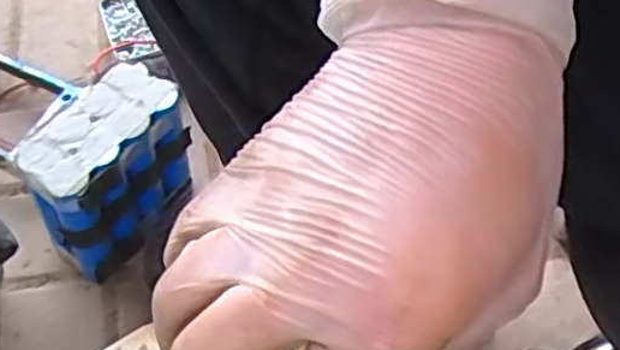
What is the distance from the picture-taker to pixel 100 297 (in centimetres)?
66.3

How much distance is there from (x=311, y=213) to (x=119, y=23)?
2.042 ft

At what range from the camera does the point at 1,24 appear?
0.821 m

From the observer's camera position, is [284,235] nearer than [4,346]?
Yes

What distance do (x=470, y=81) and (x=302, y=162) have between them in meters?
0.047

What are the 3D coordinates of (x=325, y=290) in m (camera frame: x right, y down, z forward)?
(0.003, 0.028, 0.194)

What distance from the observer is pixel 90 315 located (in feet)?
2.142

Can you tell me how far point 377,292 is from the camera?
0.189 meters

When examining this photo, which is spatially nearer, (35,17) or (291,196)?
(291,196)

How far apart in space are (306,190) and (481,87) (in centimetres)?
5.1

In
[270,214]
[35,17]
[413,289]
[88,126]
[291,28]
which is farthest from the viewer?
[35,17]

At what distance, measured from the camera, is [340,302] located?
0.193 meters

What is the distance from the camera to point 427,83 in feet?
0.668

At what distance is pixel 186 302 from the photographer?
21.4cm

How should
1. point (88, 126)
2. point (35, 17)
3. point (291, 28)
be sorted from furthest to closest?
point (35, 17) > point (88, 126) > point (291, 28)

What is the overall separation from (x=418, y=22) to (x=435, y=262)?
6.5cm

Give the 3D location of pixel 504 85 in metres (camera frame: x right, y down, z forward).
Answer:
(0.048, -0.022, 0.202)

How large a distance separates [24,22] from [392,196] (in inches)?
28.91

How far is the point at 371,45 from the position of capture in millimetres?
217

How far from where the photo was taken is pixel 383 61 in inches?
8.36

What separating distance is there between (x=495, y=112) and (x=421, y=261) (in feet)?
0.140

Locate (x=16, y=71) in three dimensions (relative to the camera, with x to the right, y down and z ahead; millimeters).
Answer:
(-291, -102, 753)

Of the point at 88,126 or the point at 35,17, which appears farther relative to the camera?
the point at 35,17
